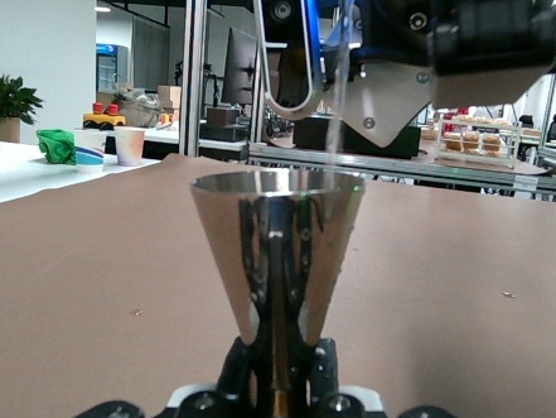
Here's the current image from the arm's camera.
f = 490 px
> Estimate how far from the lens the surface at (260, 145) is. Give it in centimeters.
183.1 centimeters
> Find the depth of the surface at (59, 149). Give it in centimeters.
111.9 centimeters
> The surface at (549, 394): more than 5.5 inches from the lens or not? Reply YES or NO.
YES
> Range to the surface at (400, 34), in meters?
0.213 meters
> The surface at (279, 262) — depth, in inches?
4.4 inches
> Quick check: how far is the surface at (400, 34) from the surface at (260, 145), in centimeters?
163.0 centimeters
